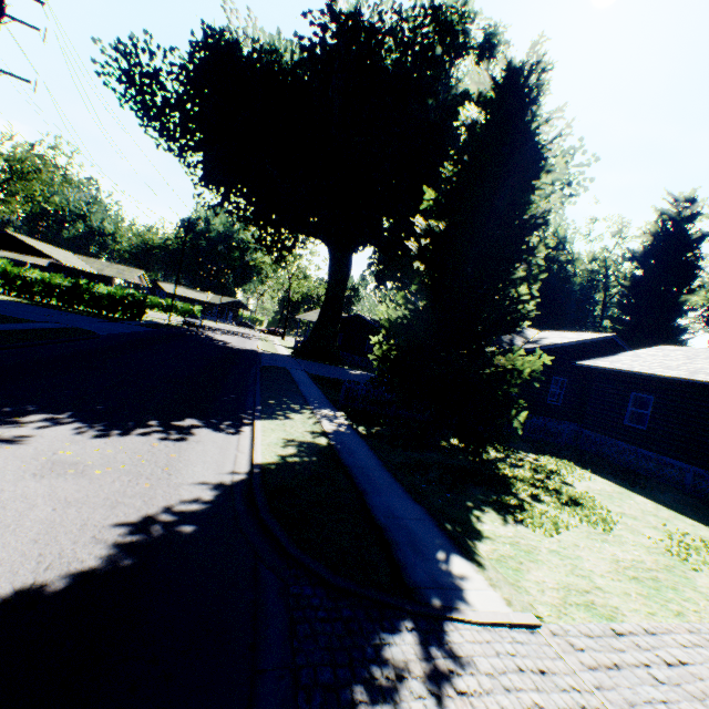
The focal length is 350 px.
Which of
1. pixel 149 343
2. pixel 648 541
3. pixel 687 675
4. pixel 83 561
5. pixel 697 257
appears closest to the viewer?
pixel 83 561

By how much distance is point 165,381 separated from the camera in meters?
13.1

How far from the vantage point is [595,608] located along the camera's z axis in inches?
204

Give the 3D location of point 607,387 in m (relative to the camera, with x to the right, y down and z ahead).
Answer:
(13.17, 1.70, 18.44)

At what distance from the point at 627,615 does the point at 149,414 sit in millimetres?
10341

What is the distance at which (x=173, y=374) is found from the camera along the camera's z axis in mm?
14617

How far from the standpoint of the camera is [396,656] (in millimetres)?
3539

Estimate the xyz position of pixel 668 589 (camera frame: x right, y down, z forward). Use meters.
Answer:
(5.50, 4.12, 6.21)

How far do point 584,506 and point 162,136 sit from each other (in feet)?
118

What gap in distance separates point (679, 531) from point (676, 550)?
83.1 inches

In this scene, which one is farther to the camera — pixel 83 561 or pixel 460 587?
pixel 460 587

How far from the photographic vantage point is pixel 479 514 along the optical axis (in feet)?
24.9

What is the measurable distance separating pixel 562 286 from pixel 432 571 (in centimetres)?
4606

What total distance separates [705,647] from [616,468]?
13465 millimetres

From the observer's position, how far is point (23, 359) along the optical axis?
11.8 meters

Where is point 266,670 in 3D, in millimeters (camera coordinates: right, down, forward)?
(-777, 2790, 3127)

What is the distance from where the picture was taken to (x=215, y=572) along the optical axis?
4.16 metres

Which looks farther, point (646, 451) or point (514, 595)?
point (646, 451)

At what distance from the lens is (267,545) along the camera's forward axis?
487 centimetres

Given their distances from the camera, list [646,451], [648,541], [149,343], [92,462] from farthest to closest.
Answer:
[149,343] > [646,451] > [648,541] > [92,462]

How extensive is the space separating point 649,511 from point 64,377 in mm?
18128

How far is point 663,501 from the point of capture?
39.8ft

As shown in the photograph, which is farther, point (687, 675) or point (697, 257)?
point (697, 257)
